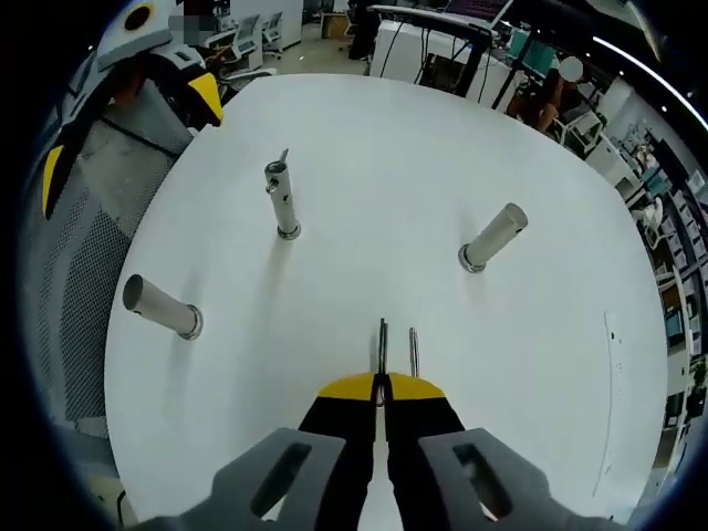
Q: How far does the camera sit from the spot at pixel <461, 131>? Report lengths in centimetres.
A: I'd estimate 28.2 cm.
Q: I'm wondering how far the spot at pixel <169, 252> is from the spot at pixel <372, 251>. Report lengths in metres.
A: I'd say 0.177 m.
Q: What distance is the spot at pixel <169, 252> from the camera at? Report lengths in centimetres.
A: Roughly 14.8 cm from the viewpoint.
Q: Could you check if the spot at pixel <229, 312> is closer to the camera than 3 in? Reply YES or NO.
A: NO
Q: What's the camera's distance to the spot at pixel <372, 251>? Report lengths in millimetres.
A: Around 174 mm.
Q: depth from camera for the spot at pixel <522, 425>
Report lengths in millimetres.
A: 130 mm or so.
